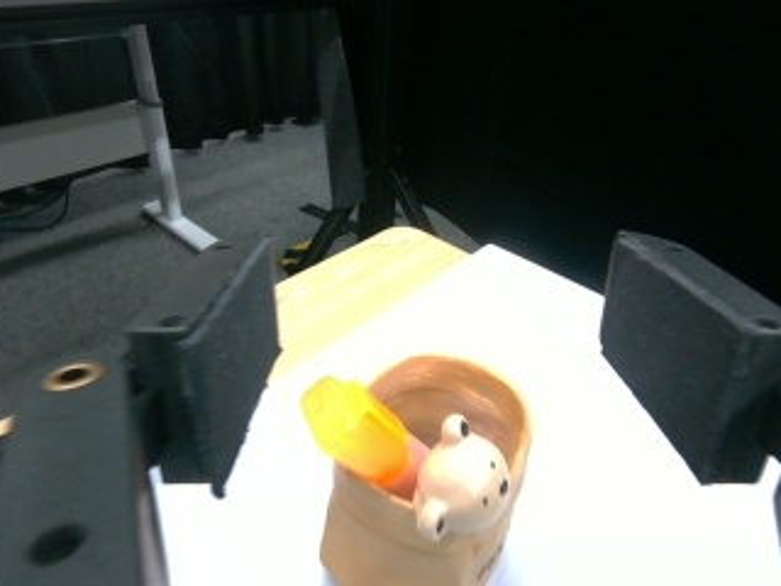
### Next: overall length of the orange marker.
It measures roughly 1.7 in.

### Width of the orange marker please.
Around 0.8 in across.

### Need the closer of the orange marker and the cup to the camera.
The closer one is the orange marker.

